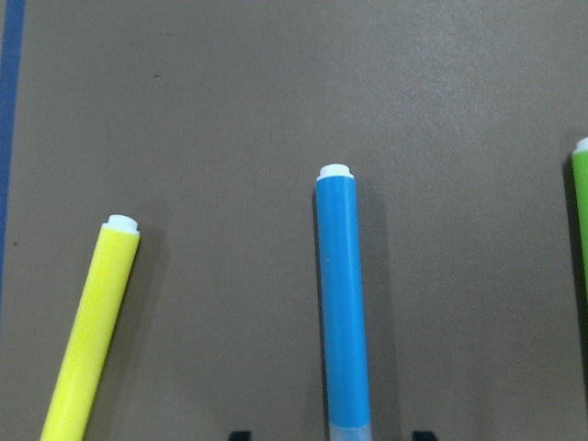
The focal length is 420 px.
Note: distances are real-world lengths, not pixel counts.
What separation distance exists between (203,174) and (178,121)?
0.028 metres

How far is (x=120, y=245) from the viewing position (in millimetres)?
173

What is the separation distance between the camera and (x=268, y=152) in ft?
0.606

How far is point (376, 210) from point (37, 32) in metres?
0.185

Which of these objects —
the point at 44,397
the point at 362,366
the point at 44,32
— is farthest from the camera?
the point at 44,32

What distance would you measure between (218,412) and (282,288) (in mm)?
56

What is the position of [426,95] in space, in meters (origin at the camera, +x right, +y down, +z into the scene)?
(0.056, -0.053, 0.181)

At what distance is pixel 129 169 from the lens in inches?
7.50

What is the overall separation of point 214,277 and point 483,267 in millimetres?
109

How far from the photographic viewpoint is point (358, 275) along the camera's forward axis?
0.163 metres

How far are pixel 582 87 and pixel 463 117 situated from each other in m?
0.049

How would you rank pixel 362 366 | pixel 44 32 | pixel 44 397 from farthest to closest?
pixel 44 32 > pixel 44 397 > pixel 362 366

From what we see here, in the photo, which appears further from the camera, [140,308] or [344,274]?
[140,308]

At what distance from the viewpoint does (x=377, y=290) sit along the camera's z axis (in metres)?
0.171

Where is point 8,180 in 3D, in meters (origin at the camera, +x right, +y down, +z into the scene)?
(-0.133, -0.018, 0.196)

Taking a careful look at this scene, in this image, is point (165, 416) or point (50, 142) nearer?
point (165, 416)

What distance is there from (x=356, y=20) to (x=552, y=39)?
0.272 ft

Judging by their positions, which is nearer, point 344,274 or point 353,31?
point 344,274

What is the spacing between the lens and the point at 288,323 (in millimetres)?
173

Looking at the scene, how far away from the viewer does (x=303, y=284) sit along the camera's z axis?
17.5 cm

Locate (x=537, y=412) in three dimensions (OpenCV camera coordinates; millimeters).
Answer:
(91, 72, 157)

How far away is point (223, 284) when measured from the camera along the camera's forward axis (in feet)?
0.584

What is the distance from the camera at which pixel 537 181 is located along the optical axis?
170mm
